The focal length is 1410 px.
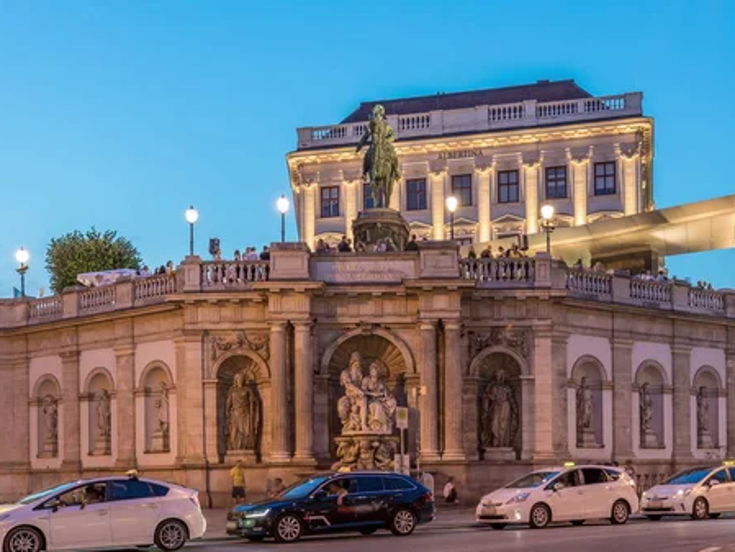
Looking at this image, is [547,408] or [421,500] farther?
[547,408]

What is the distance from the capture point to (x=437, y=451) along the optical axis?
1692 inches

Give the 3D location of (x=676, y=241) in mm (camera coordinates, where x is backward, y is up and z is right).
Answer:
(-60671, 1488, 13386)

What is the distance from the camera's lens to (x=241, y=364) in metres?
44.8

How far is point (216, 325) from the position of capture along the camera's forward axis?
146 ft

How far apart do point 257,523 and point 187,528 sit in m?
2.43

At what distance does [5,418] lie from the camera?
51603 mm

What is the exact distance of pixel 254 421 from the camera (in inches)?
1747

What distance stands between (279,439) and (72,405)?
999 centimetres

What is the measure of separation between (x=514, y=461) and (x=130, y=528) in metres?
19.4

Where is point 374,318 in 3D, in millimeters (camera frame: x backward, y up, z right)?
(-43925, -1324, 204)

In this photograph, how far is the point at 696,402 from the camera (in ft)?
168

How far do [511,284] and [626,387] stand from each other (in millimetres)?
6401

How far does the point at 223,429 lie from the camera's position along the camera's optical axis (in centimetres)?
4462

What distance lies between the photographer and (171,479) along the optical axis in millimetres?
45146

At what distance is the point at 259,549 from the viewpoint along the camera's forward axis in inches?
1090

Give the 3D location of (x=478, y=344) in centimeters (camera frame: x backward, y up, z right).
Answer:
(-4441, -217, 351)

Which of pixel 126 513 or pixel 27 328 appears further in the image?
pixel 27 328

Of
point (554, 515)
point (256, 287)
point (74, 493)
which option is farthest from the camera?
point (256, 287)

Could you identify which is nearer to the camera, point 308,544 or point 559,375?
point 308,544

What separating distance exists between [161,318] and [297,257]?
233 inches

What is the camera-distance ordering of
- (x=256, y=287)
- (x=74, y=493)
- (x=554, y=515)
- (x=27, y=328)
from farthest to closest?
(x=27, y=328), (x=256, y=287), (x=554, y=515), (x=74, y=493)

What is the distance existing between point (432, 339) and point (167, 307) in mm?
8776
